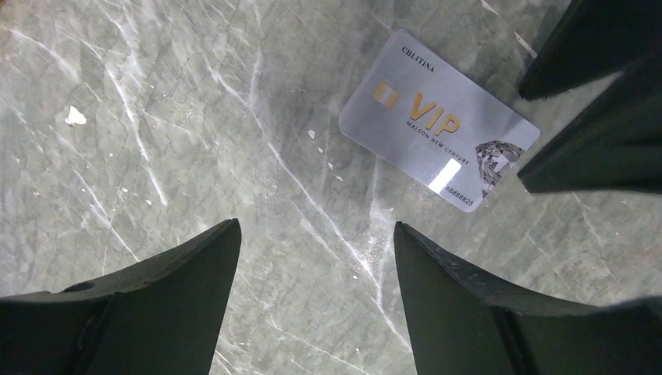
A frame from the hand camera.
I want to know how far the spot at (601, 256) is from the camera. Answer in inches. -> 8 inches
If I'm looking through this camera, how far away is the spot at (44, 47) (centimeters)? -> 18 centimeters
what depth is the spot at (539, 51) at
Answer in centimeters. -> 15 centimeters
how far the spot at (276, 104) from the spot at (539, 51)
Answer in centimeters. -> 13 centimeters
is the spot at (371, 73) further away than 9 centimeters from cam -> yes
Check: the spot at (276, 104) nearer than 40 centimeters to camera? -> yes
